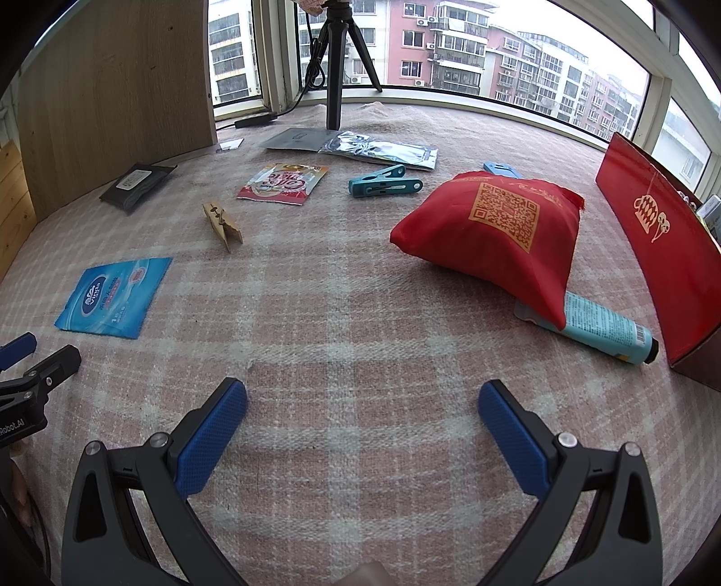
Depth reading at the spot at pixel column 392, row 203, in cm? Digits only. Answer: 19.2
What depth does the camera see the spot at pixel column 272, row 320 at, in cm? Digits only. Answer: 13.4
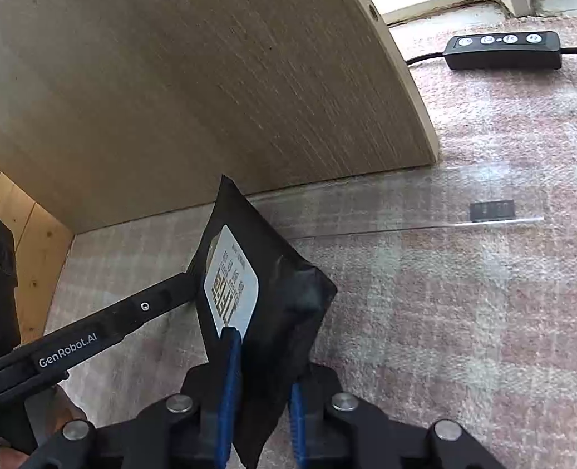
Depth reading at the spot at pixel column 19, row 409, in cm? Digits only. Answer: 11.7
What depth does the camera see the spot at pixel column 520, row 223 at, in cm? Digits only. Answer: 11.3
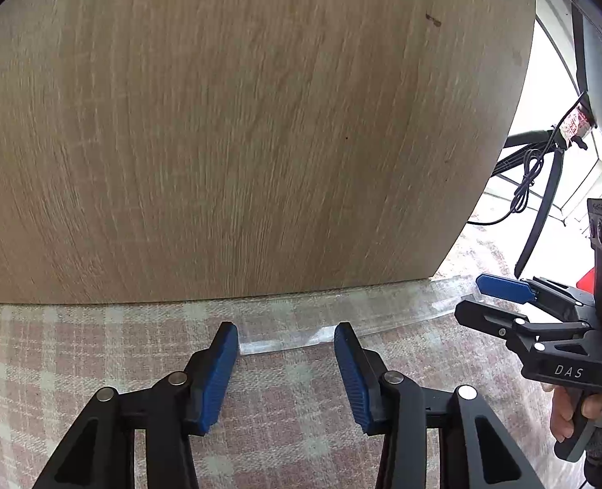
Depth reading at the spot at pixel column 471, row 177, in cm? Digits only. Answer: 12.0
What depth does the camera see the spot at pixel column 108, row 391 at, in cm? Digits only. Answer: 5.5
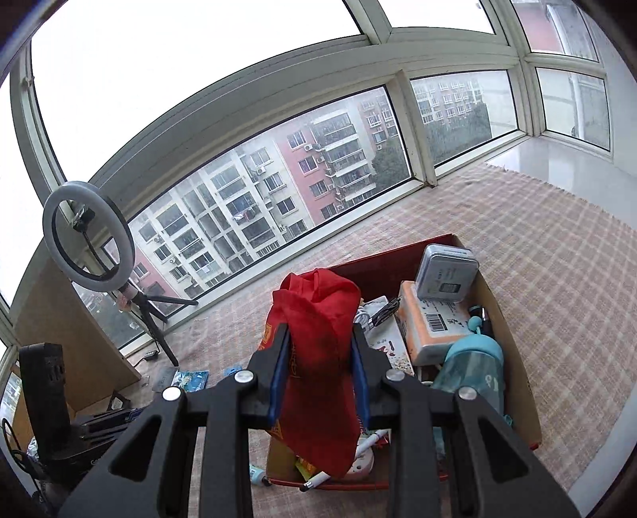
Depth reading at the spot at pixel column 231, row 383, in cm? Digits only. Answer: 7.2
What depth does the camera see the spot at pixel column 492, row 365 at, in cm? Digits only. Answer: 15.8
